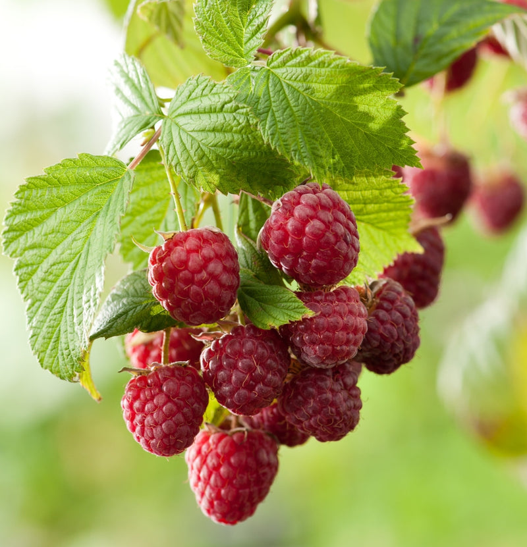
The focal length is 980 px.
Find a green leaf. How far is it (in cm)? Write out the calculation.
Pixel: (327, 112)
Opposite edges: (236, 72), (417, 158)
Size in pixels = sqrt((417 - 236)^2 + (158 - 72)^2) = 200 px
True size: about 4.4 cm
Distance = focal length * true size / size in pixels = 980 * 4.4 / 200 = 21.6 cm
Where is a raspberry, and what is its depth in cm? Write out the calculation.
Pixel: (312, 235)
Opposite edges: (291, 190), (333, 284)
Size in pixels = sqrt((333 - 291)^2 + (284 - 190)^2) = 103 px
True size: about 2.2 cm
Distance = focal length * true size / size in pixels = 980 * 2.2 / 103 = 20.9 cm
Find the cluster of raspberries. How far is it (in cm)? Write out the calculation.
Pixel: (271, 359)
Opposite edges: (155, 453), (435, 230)
Size in pixels = sqrt((435 - 155)^2 + (453 - 230)^2) = 358 px
True size: about 7.9 cm
Distance = focal length * true size / size in pixels = 980 * 7.9 / 358 = 21.6 cm
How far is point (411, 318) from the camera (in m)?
0.23
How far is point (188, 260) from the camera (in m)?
0.20
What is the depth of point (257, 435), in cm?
24.1
